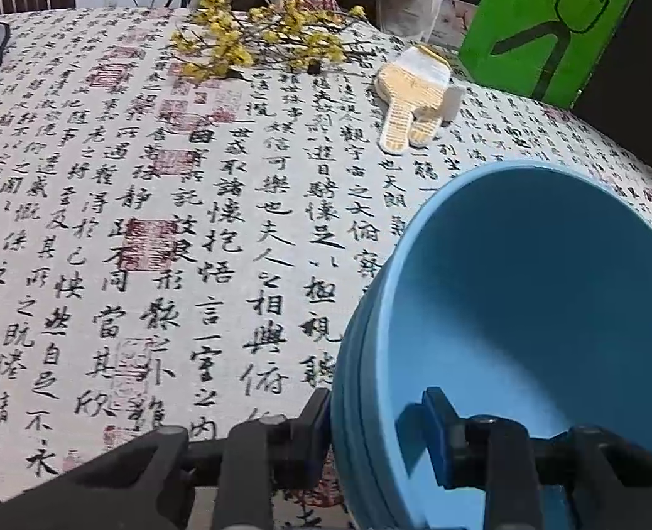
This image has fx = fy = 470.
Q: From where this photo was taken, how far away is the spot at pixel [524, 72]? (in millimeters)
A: 607
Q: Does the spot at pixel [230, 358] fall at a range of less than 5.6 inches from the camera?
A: No
